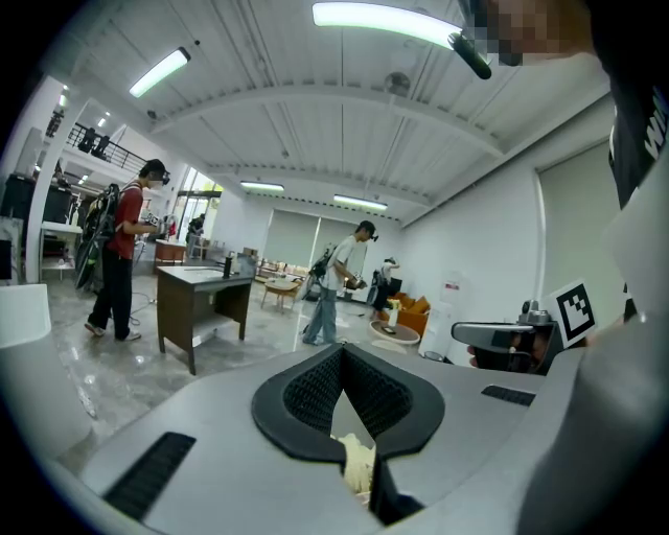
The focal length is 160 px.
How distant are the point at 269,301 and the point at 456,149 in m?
4.223

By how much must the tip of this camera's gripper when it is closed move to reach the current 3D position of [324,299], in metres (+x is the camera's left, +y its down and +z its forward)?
(0.182, 0.323, 1.655)

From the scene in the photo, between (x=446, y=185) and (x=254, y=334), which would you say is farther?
(x=446, y=185)

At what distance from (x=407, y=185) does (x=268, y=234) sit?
13.590 feet

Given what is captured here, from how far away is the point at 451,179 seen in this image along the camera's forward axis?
2.209m

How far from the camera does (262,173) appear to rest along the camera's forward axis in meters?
3.112

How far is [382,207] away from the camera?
3.325 metres

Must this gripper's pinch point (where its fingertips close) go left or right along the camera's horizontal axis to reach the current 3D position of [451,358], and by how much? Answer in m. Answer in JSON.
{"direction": "right", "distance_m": 1.533}

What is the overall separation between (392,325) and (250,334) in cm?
181.2

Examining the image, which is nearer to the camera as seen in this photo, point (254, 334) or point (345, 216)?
point (254, 334)

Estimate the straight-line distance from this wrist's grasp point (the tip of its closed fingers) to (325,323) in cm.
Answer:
177.9

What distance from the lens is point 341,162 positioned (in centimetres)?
257.9

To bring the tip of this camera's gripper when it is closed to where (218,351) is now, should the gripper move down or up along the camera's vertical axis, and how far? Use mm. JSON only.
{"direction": "down", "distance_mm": 787}

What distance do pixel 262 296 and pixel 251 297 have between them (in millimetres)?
340

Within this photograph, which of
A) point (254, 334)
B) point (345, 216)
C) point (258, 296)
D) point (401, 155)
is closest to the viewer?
point (254, 334)

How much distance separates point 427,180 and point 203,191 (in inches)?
260.26

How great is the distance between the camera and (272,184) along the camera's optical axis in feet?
10.832

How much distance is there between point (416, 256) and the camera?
370.3 centimetres

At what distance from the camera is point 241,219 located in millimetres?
4594

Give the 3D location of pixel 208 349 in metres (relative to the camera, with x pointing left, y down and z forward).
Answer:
(1.289, 0.819, 1.185)

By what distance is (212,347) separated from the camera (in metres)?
1.240

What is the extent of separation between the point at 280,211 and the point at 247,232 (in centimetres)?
127.7

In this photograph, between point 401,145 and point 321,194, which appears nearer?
point 401,145

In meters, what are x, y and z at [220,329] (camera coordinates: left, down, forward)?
(1.468, 0.779, 1.595)

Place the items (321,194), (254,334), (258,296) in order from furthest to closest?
1. (321,194)
2. (258,296)
3. (254,334)

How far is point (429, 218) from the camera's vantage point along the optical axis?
131.20 inches

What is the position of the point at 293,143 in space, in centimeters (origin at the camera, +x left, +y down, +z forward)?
(78.5, -206.6, 221.7)
